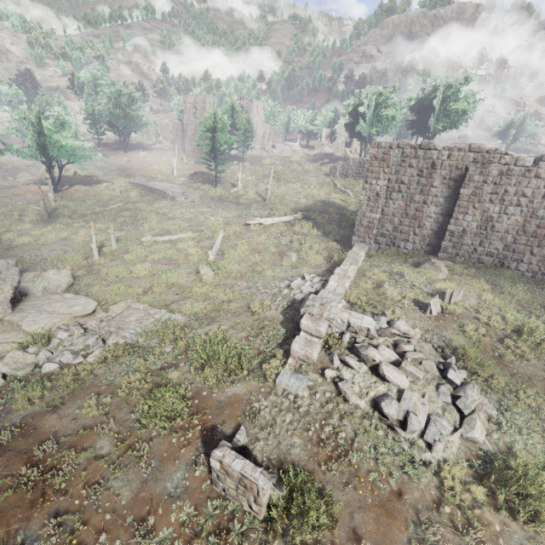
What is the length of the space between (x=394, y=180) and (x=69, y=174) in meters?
49.8

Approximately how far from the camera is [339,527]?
563cm

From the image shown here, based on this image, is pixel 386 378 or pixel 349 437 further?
pixel 386 378

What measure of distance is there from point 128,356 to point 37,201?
32501mm

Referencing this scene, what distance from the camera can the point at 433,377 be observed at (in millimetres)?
8117

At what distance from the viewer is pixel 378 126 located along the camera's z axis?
130 feet

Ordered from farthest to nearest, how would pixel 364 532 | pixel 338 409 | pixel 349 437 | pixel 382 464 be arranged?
1. pixel 338 409
2. pixel 349 437
3. pixel 382 464
4. pixel 364 532

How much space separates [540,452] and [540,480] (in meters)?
1.33

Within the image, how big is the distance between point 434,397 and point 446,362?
166cm

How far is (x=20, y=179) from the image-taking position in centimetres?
3931

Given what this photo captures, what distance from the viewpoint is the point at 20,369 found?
29.7ft

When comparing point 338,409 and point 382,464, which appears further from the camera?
point 338,409

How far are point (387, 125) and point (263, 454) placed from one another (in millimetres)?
44420

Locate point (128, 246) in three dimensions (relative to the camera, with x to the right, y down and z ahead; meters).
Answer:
(-10.11, -1.82, 19.09)

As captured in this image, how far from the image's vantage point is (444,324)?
10914 millimetres

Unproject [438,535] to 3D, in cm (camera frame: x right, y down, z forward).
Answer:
(341, 540, 561)

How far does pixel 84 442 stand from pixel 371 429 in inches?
286

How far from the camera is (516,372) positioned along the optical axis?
9.34 m

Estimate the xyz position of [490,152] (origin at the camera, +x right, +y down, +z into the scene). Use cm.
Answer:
(1099, -609, 1377)

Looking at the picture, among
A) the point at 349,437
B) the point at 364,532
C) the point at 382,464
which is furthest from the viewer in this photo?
the point at 349,437

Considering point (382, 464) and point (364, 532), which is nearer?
point (364, 532)

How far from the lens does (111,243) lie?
20250 mm

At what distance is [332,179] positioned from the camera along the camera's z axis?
37.9 m
